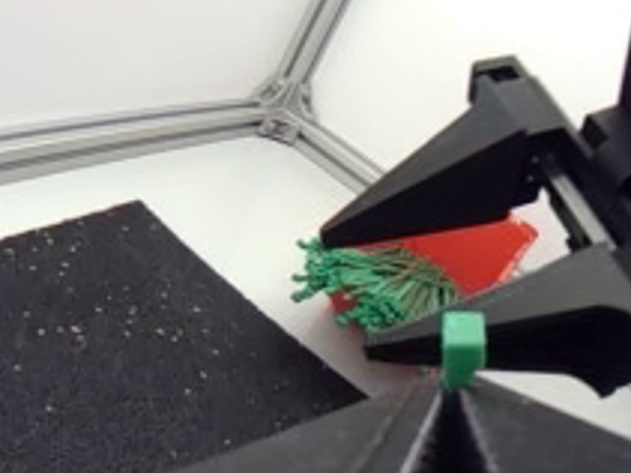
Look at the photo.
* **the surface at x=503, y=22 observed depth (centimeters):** 81.5
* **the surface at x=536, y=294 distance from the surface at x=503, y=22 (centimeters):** 71.5
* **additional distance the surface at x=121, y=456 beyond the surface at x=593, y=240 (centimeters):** 20.8
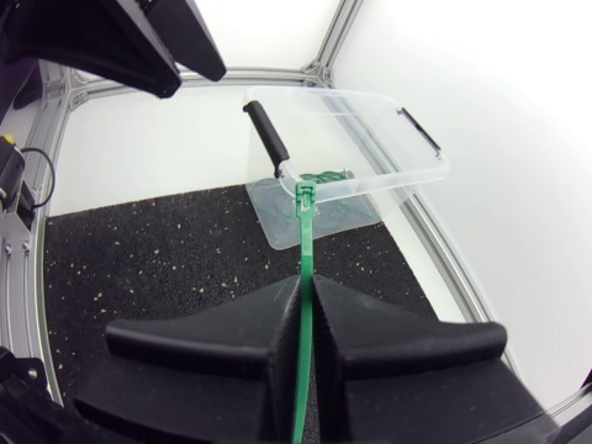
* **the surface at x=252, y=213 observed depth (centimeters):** 44.7
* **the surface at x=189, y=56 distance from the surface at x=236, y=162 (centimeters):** 36.8
